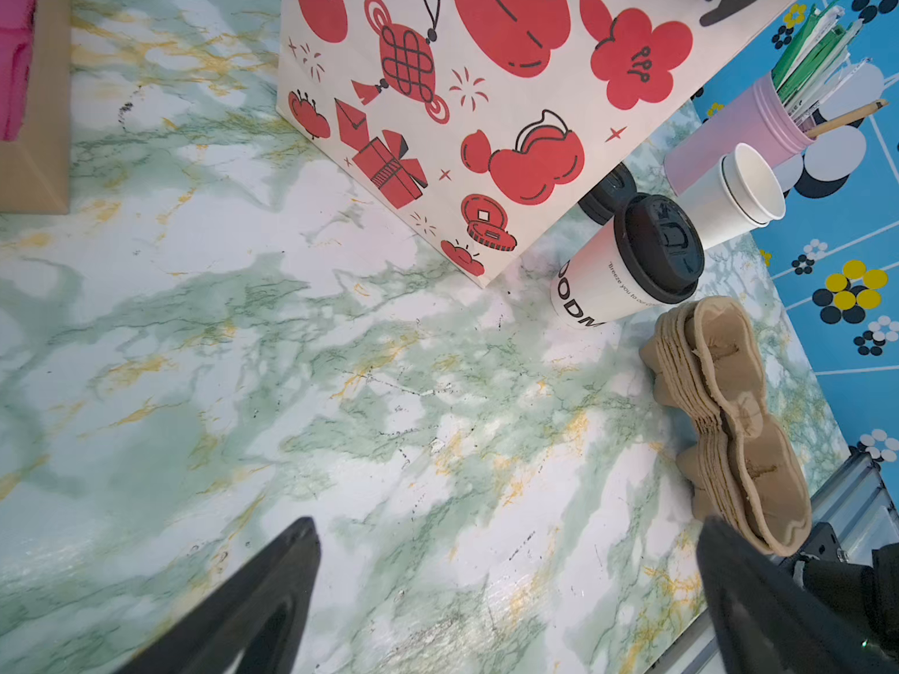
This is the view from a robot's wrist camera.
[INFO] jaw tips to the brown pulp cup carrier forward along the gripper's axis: 0.170m
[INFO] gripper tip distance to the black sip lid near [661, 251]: 0.237m
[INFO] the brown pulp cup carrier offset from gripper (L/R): right: 0.198m
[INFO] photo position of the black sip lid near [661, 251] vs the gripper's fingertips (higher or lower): higher
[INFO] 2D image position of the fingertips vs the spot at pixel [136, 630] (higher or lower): higher
